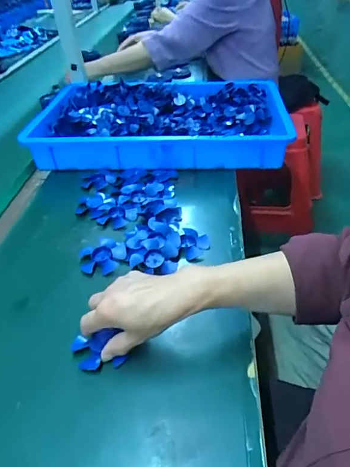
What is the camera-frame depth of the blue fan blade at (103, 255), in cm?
58.5
